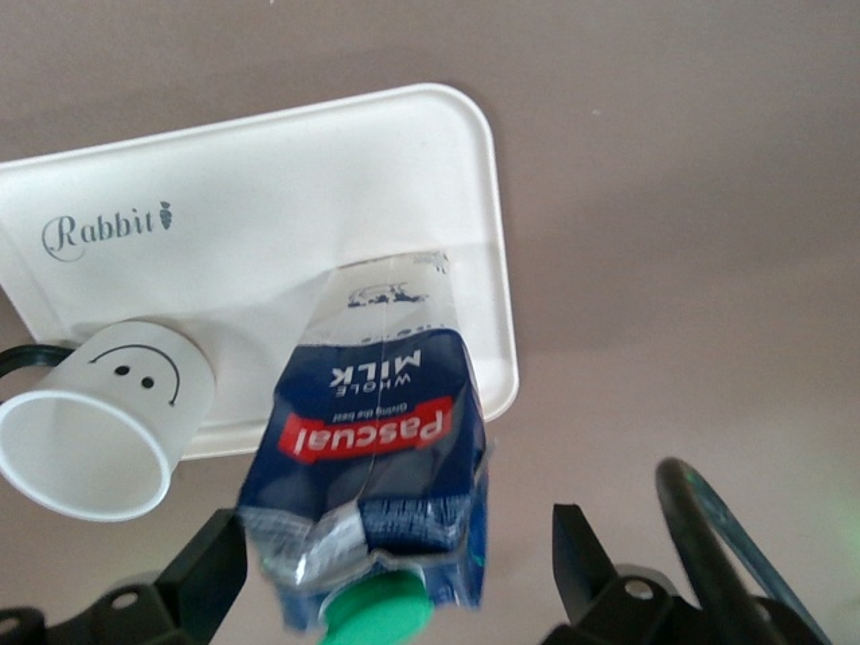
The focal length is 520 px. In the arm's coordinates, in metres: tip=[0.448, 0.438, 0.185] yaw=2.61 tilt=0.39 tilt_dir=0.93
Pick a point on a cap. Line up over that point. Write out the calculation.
Cap: pixel (386, 608)
Going straight down, the gripper lands at: (425, 279)
Error right in the image: about 0.001 m
Error up in the image: about 0.016 m, ignoring height (the point only appears below the landing spot because of the viewpoint)
Image right, in the arm's axes = (cos(yaw), sin(yaw)) = (cos(2.61), sin(2.61)) = (-0.862, 0.507)
Image up, in the arm's axes = (-sin(yaw), cos(yaw)) = (-0.507, -0.862)
Move = error right * image right + error up * image up = 0.001 * (-0.862, 0.507) + 0.016 * (-0.507, -0.862) = (-0.009, -0.013) m
Target = tip + move = (0.448, 0.438) + (-0.009, -0.013) = (0.439, 0.425) m
Distance to move = sqrt((-0.009)^2 + (-0.013)^2) = 0.016 m
Lined up before the move (within 0.02 m)? 0.016 < 0.02, so yes
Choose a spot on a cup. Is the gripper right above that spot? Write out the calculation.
Cup: pixel (94, 442)
Going straight down, the gripper lands at: (425, 279)
Error right in the image: about -0.190 m
Error up in the image: about -0.073 m
Image right, in the arm's axes = (cos(yaw), sin(yaw)) = (cos(2.61), sin(2.61)) = (-0.862, 0.507)
Image up, in the arm's axes = (-sin(yaw), cos(yaw)) = (-0.507, -0.862)
Move = error right * image right + error up * image up = -0.190 * (-0.862, 0.507) + (-0.073) * (-0.507, -0.862) = (0.201, -0.033) m
Target = tip + move = (0.448, 0.438) + (0.201, -0.033) = (0.649, 0.405) m
Distance to move = sqrt(0.201^2 + (-0.033)^2) = 0.204 m
Lined up (within 0.02 m)? 0.204 >= 0.02, so no
